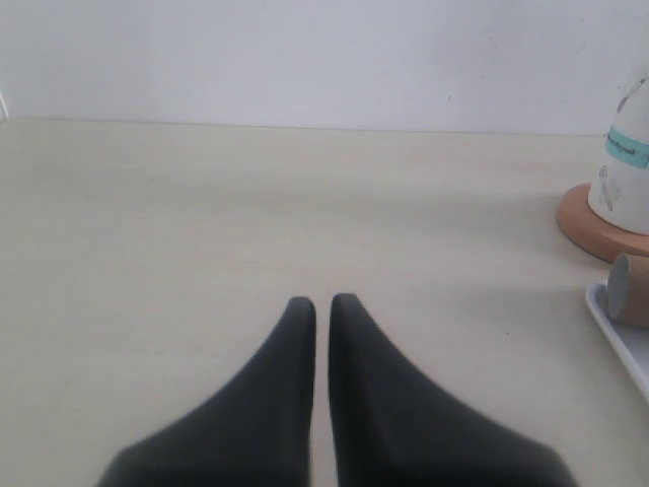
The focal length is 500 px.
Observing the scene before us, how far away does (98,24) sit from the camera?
61.6 cm

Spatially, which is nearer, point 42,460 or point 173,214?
point 42,460

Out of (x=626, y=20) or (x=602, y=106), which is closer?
(x=626, y=20)

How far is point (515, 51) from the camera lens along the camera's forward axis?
0.620 metres

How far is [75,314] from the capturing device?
1.225 feet

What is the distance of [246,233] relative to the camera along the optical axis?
1.527 ft

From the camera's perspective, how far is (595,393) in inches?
12.61

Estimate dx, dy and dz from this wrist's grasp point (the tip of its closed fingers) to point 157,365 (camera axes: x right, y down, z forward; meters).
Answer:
(-0.111, 0.064, 0.215)

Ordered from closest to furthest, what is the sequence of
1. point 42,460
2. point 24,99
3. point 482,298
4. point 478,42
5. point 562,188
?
point 42,460 → point 482,298 → point 562,188 → point 478,42 → point 24,99

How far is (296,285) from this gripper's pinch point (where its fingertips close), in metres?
0.286

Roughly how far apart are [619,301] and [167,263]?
0.350 metres

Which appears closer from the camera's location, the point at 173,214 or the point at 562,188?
the point at 173,214

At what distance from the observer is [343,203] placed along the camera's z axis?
0.516m

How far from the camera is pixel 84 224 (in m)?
0.474

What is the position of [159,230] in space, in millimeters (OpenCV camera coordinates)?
(-152, 9, 468)

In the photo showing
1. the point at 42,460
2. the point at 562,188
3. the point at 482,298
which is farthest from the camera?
the point at 562,188

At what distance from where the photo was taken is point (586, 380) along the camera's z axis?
0.328 m

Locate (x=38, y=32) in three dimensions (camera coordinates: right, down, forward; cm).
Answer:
(-35.2, -23.3, 62.4)

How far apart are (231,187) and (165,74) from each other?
213mm

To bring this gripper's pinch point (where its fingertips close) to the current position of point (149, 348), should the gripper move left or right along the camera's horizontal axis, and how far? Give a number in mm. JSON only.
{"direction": "left", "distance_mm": 121}

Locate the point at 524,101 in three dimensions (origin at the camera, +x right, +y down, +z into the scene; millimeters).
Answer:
(263, -155, 655)

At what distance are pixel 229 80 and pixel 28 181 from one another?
0.263 metres

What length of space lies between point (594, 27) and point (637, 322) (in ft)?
1.330

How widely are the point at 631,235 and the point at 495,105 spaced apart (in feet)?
0.909

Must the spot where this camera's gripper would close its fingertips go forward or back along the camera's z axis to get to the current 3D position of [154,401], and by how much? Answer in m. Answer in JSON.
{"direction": "forward", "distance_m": 0.191}

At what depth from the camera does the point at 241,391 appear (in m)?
0.074

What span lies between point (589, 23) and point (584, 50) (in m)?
0.031
